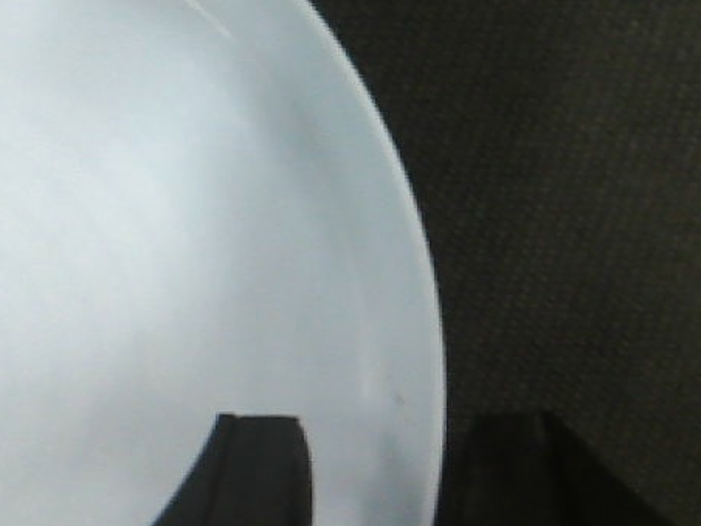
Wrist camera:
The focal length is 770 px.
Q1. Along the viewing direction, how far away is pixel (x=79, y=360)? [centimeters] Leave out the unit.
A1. 13.3

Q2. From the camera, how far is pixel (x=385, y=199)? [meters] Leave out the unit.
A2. 0.116

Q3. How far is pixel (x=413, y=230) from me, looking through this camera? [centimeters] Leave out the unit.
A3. 11.4

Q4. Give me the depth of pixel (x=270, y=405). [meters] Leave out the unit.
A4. 0.131

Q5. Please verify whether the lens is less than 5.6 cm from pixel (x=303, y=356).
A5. No.

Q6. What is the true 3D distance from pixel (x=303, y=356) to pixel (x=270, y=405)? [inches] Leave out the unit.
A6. 0.4

